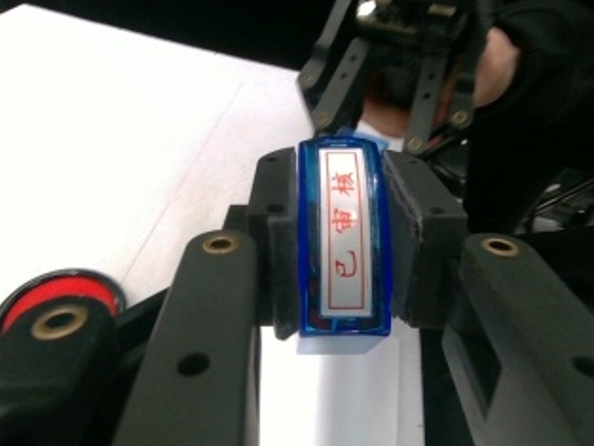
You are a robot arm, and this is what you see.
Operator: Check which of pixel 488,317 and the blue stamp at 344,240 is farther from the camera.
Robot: The blue stamp at 344,240 is further away.
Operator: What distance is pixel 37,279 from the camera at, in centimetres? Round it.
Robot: It's about 25 centimetres away.
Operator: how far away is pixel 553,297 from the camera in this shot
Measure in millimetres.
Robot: Maybe 65 millimetres.
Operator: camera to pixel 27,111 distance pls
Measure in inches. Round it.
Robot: I'd estimate 15 inches.
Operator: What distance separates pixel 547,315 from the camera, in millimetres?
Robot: It's roughly 61 millimetres from the lens.
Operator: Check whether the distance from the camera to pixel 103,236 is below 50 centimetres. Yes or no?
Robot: Yes.
